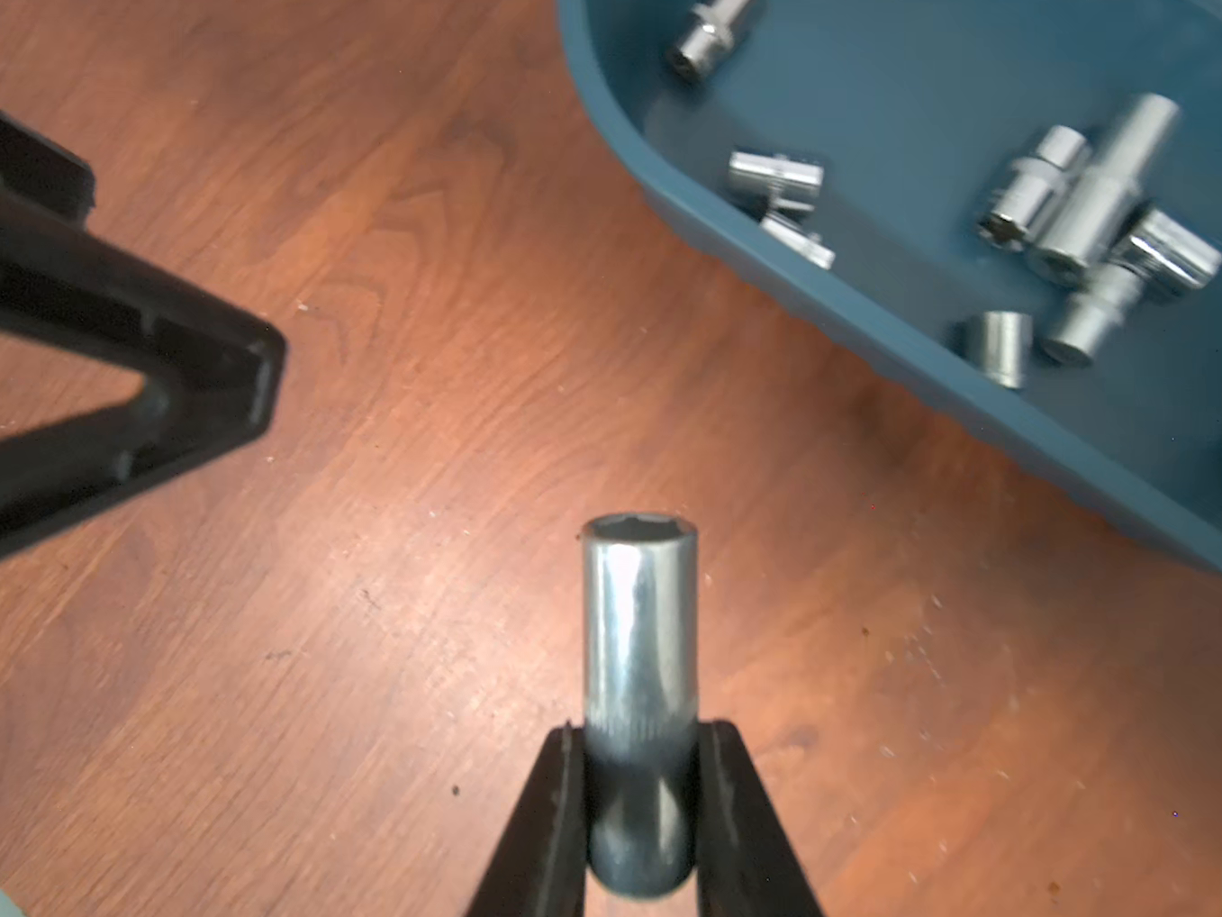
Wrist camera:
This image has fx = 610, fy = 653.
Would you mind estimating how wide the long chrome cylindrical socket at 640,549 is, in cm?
1.5
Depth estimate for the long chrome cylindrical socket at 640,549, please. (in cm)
8.1
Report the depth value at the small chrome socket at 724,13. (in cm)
17.4
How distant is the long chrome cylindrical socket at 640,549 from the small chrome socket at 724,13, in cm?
15.7
